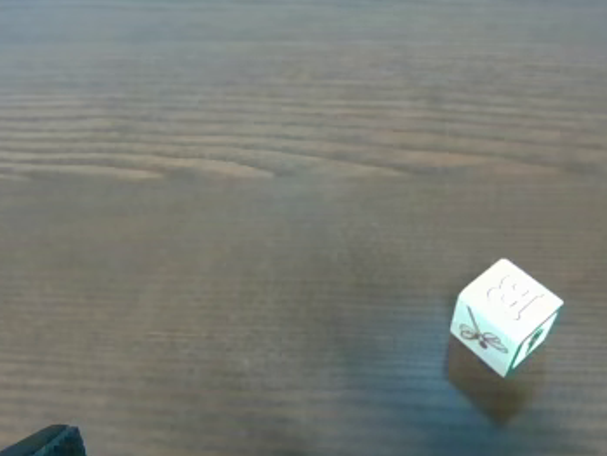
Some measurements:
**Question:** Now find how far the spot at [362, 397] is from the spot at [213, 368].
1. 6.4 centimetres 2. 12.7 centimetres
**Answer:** 1.

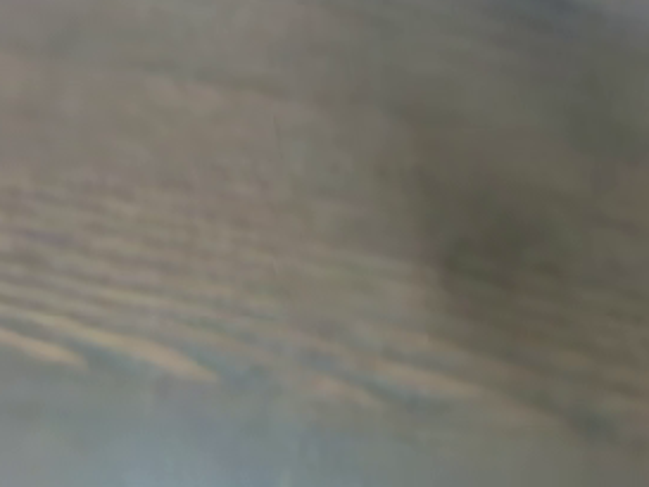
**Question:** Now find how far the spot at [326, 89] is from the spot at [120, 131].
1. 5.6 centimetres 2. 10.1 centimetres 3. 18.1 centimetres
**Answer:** 2.

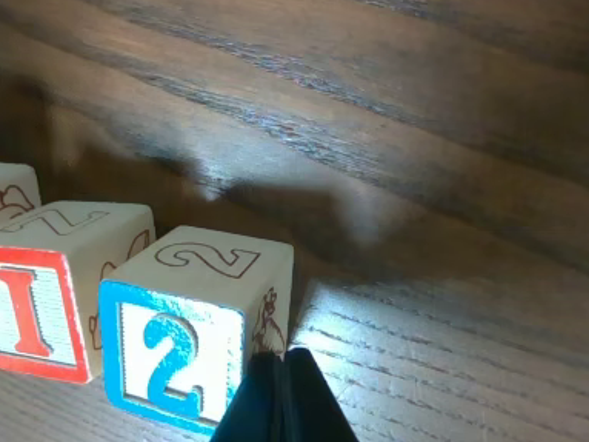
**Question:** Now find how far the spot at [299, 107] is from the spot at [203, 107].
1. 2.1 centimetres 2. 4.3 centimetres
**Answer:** 1.

